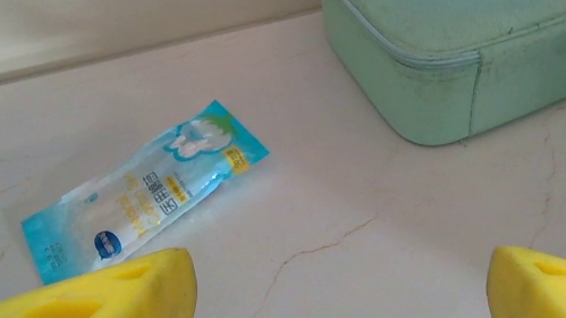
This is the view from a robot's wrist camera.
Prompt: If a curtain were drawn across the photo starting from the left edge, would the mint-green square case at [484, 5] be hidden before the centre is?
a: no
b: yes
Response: a

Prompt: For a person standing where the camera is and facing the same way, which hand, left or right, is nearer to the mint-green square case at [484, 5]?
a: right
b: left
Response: a

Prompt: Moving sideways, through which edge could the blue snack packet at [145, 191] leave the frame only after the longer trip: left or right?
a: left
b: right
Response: b

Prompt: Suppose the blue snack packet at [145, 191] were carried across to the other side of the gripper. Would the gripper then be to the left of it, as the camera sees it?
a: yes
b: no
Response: a

